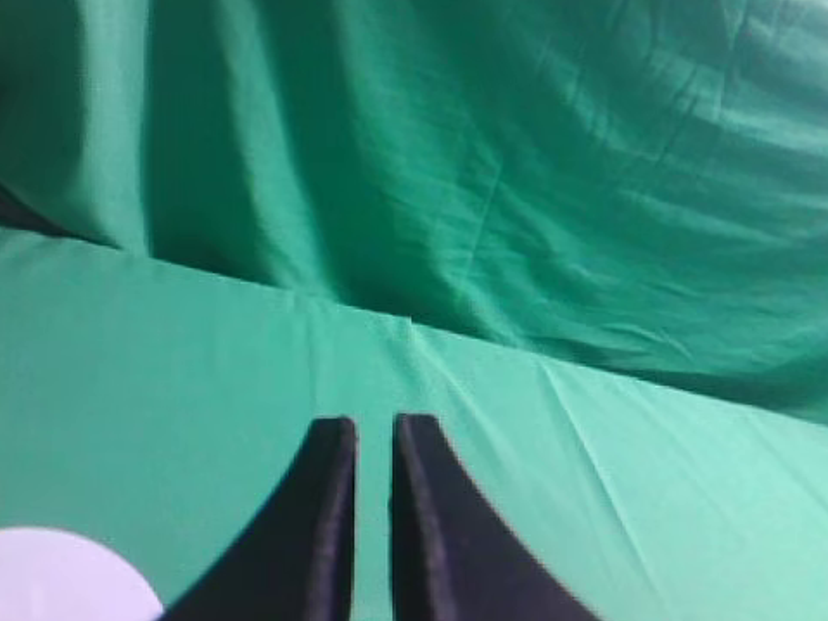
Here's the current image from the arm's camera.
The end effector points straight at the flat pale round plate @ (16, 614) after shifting 15 cm to the left and 21 cm down.
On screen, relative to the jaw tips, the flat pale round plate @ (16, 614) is lower.
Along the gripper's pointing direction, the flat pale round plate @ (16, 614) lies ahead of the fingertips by 19 cm.
